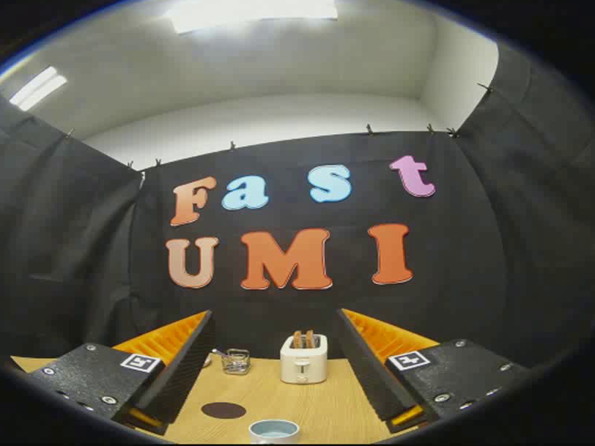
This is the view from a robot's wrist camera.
As the crow flies, the toaster at (303, 359) to the spot at (284, 179) is 95.7 centimetres.
The camera depth at the spot at (247, 232) is 116.6 centimetres.
From where the picture was taken, the spot at (303, 200) is about 114.7 centimetres away.
The camera sees the toaster at (303, 359) at a depth of 58.6 centimetres.
Measured from the camera, the spot at (416, 302) is 88.7 centimetres away.
